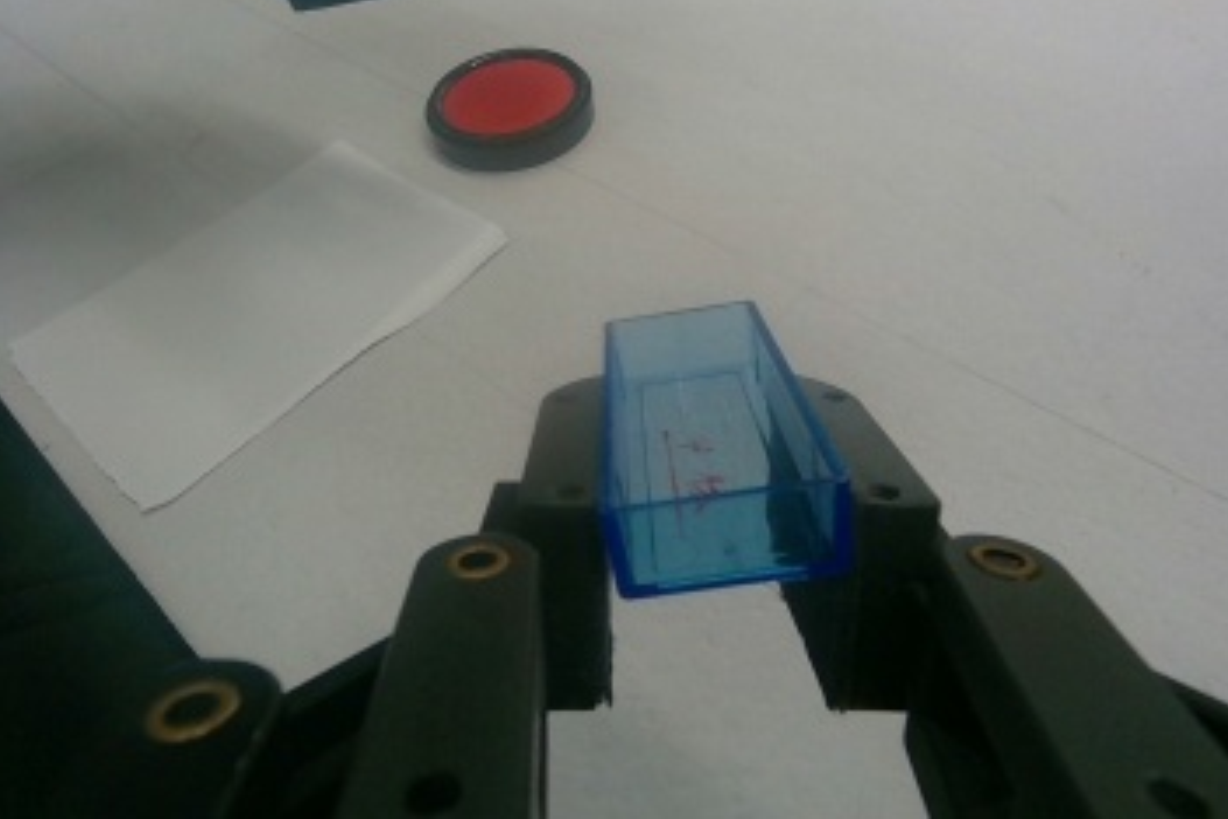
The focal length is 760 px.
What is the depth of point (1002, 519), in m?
0.196
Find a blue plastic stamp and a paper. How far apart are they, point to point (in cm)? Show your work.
Blue plastic stamp: pixel (725, 502), depth ≈ 7.7 cm
Paper: pixel (197, 348), depth ≈ 25.9 cm
Offset across the image ≈ 15.9 cm
Depth offset = 25.9 - 7.7 = 18.2 cm
Straight-line distance = sqrt(offset across the image^2 + depth offset^2) = sqrt(15.9^2 + 18.2^2) = 24.2 cm
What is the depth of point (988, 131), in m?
0.288
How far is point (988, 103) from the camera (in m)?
0.298
